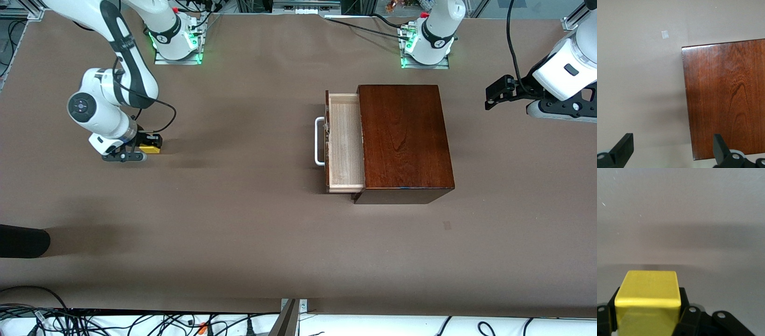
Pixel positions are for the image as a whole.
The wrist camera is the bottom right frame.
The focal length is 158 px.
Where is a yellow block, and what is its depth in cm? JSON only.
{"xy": [648, 301], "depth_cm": 11.9}
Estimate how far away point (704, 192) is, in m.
0.177
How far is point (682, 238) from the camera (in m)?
0.190
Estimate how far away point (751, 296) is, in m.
0.212
